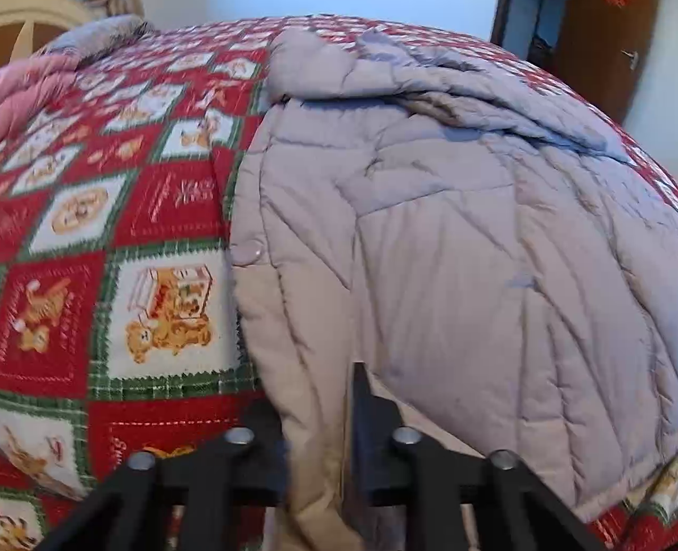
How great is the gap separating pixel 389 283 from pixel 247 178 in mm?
104

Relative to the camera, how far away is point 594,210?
7.74 inches

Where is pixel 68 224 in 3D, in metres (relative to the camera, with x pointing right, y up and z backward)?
(-0.206, 0.042, -0.184)

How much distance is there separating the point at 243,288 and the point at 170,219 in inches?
4.30

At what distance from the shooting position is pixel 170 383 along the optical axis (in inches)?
5.23

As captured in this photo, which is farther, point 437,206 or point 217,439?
point 437,206

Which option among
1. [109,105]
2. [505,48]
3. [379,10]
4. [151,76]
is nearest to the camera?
[109,105]

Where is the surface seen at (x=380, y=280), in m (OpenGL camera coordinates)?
(0.018, -0.002, -0.145)

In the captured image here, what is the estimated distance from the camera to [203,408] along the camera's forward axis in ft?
0.42

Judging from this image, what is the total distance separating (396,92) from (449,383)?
0.809 ft

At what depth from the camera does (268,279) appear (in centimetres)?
13.2

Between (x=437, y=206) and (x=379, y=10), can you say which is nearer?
(x=437, y=206)

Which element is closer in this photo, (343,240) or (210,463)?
(210,463)

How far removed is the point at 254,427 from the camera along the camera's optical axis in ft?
0.28

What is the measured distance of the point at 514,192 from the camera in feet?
0.64

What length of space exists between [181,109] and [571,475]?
0.46 metres

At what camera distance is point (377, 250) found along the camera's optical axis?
0.504 ft

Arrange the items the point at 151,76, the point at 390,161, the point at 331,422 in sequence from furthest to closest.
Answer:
1. the point at 151,76
2. the point at 390,161
3. the point at 331,422

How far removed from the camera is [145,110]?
0.32 metres

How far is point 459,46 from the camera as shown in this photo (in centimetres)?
77.4

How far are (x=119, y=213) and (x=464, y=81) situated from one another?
31.9 cm

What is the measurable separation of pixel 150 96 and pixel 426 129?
383 mm

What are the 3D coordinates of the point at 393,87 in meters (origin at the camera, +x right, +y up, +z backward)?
(0.050, 0.165, -0.251)
